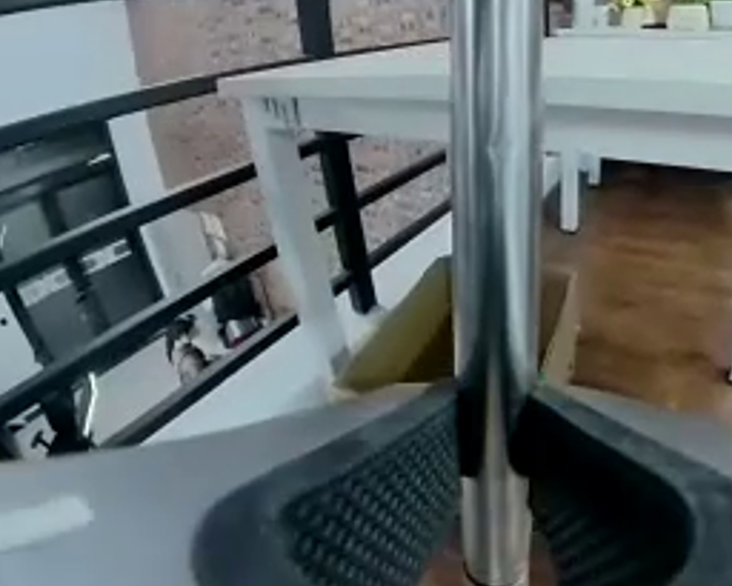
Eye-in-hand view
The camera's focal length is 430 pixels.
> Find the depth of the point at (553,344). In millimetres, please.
~670 mm.
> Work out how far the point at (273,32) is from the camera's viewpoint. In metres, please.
~2.930 m.
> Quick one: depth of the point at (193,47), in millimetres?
~3698 mm.
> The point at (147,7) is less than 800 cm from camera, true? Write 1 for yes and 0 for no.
1
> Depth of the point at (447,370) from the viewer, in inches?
~40.5 in.
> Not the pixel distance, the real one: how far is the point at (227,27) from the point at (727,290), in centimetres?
~386.8 cm.
